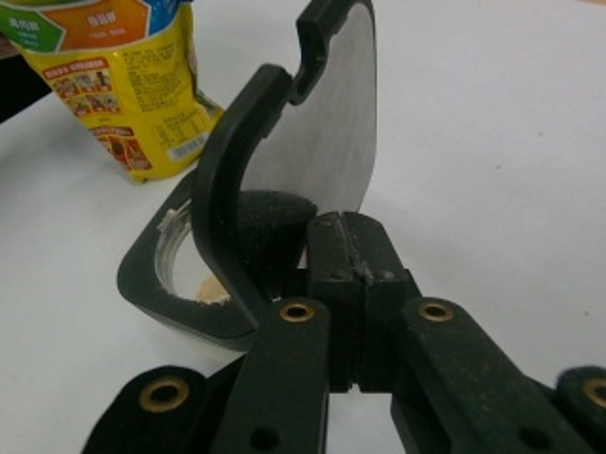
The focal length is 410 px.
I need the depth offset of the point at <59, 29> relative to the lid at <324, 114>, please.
about 5.5 inches
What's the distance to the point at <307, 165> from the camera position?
about 4.2 inches
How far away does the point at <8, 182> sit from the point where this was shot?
about 15.0 inches
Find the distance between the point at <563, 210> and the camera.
about 8.4 inches
